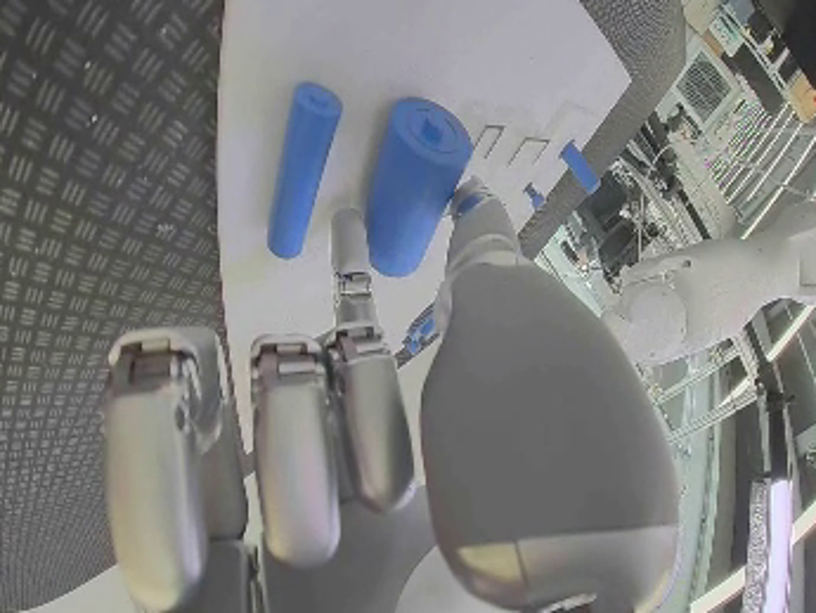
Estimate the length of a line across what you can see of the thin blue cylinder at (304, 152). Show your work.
Real span ≈ 4.9 cm
Endpoints: (279, 257), (321, 87)
Span in the image = √((321 - 279)² + (257 - 87)²) = 175 px
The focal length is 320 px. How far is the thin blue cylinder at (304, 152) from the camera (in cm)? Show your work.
Distance = focal length × real span / span in the image = 320 × 4.9 / 175 = 9.0 cm
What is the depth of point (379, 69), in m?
0.10
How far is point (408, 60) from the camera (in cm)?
10.3
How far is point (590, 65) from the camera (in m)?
0.20
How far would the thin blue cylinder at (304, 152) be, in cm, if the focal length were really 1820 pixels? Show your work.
Distance = focal length × real span / span in the image = 1820 × 4.9 / 175 = 51.0 cm
